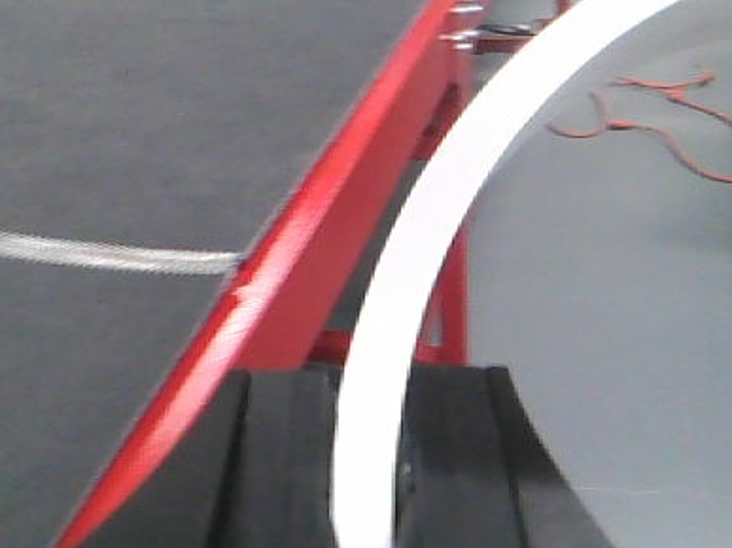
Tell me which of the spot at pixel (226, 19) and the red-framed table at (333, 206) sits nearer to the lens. the red-framed table at (333, 206)
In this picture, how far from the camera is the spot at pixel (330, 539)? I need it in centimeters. 9.2 centimeters
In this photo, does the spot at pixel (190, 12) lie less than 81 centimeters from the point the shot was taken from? no
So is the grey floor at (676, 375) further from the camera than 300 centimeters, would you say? no
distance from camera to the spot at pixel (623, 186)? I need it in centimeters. 225.0 centimeters
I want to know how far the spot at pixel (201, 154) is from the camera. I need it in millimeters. 895 millimeters
